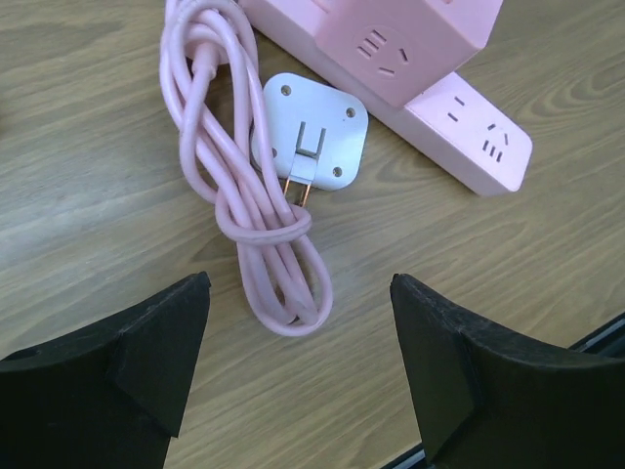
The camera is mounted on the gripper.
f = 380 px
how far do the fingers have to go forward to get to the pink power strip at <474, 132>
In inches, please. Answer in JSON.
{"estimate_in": 4.5}

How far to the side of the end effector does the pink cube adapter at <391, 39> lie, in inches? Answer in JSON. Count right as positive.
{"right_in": 1.6}

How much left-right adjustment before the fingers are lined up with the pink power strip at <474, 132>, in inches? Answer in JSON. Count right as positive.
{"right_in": 4.1}

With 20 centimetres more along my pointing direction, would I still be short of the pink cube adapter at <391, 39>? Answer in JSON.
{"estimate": false}

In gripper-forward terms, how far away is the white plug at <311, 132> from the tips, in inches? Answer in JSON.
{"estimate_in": 4.0}

